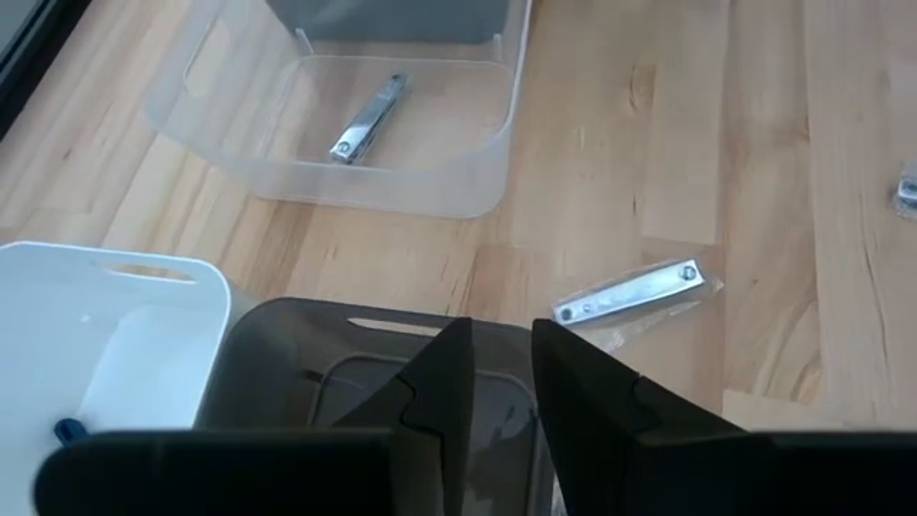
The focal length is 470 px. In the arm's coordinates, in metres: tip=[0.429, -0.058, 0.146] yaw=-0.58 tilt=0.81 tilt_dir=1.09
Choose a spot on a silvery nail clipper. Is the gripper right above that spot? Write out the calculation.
Silvery nail clipper: pixel (631, 293)
Where the gripper would land: (511, 422)
Gap right in the image ≈ 0.067 m
Gap up in the image ≈ 0.063 m
Image right, in the arm's axes = (cos(yaw), sin(yaw)) = (cos(-0.58), sin(-0.58)) = (0.836, -0.548)
Image up, in the arm's axes = (-sin(yaw), cos(yaw)) = (0.548, 0.836)
Move = gap right × image right + gap up × image up = 0.067 × (0.836, -0.548) + 0.063 × (0.548, 0.836) = (0.091, 0.016) m
New position = tip + move = (0.429, -0.058) + (0.091, 0.016) = (0.520, -0.042) m
Distance to move = √(0.091² + 0.016²) = 0.092 m
Lined up (within 0.02 m)? 0.092 ≥ 0.02, so no
